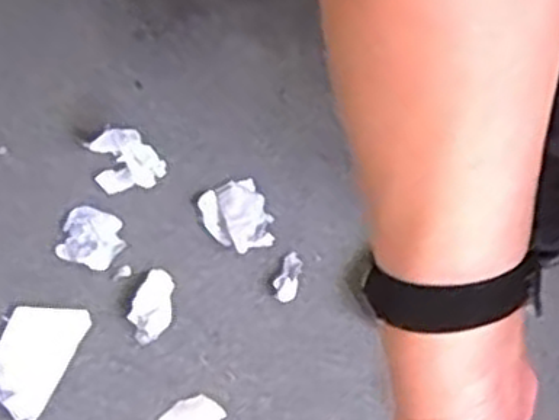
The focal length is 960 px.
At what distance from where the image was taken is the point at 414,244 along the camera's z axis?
0.368 meters

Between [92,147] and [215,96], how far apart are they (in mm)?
170

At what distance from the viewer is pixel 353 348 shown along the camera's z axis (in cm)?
114.8

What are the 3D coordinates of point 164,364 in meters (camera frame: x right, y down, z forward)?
(-0.133, 0.183, 1.140)

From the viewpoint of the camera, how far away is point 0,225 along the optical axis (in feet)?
3.947

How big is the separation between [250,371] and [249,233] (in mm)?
168

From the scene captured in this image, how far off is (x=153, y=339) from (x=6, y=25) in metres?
0.483

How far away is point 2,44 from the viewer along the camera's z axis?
1.312m

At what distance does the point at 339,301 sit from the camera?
45.68 inches

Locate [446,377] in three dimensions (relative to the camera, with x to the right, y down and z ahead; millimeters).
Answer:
(70, 69, 391)

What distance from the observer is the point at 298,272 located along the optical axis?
1166 mm

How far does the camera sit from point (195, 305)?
3.799 feet

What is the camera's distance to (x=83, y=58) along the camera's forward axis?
4.218 feet

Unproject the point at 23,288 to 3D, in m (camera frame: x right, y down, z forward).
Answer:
(-0.305, 0.096, 1.183)

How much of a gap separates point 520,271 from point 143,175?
0.872 meters

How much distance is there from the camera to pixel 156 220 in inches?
47.09
